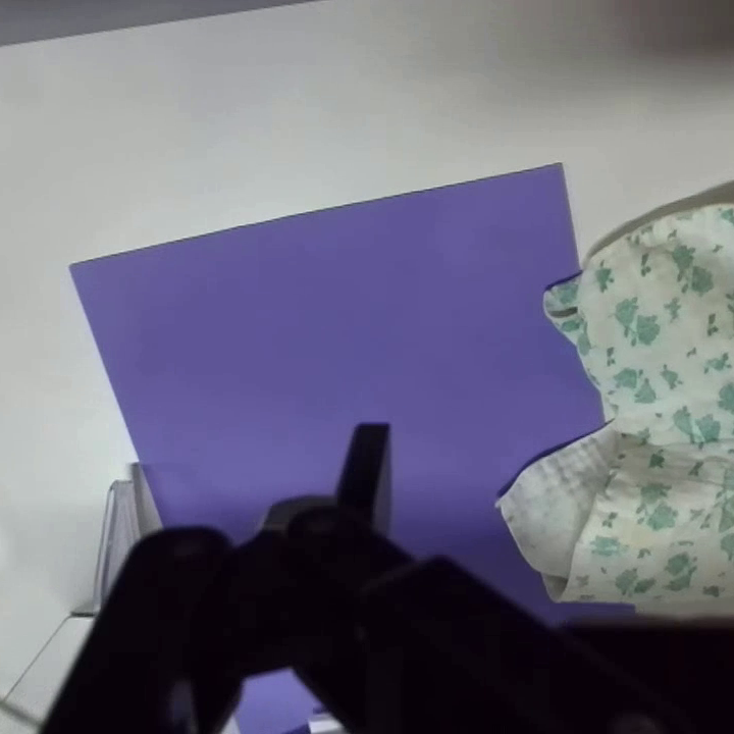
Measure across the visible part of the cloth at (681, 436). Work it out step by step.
Real size ~ 20.8 cm
Endpoints: (633, 222), (718, 596)
Size in pixels = sqrt((718 - 633)**2 + (596 - 222)**2) = 384 px
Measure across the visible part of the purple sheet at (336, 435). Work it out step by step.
Real size ~ 25.2 cm
Endpoints: (147, 472), (589, 386)
Size in pixels = sqrt((589 - 147)**2 + (472 - 386)**2) = 450 px
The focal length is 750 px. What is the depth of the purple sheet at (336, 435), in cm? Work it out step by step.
Depth = focal length * real size / size in pixels = 750 * 25.2 / 450 = 42.0 cm
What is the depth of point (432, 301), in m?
0.391
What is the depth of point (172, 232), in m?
0.381
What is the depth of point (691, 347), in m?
0.361
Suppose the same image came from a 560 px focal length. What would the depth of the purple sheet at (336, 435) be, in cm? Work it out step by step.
Depth = focal length * real size / size in pixels = 560 * 25.2 / 450 = 31.4 cm
